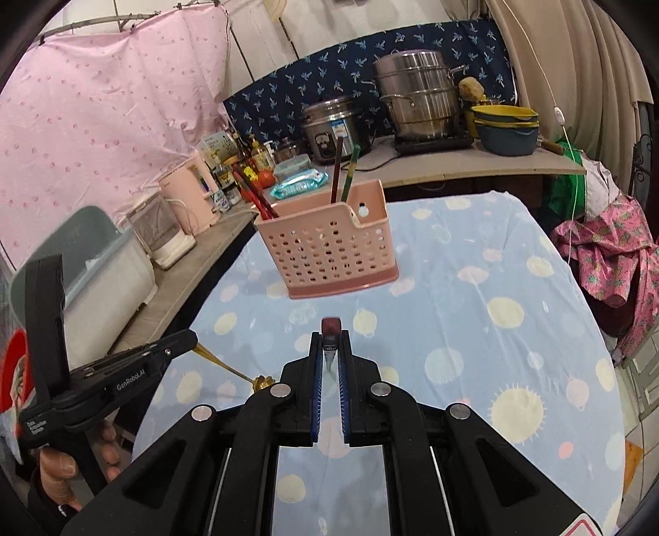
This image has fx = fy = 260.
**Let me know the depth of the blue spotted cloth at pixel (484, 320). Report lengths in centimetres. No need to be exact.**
It's roughly 28 cm from the lens.

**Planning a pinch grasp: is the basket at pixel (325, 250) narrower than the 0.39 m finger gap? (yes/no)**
Yes

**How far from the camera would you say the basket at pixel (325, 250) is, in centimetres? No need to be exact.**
The camera is 36 cm from the basket at pixel (325, 250).

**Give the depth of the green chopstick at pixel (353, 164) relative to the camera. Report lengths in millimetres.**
Maybe 279 mm.

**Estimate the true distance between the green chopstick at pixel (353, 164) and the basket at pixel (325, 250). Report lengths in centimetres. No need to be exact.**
Somewhere around 13 cm.

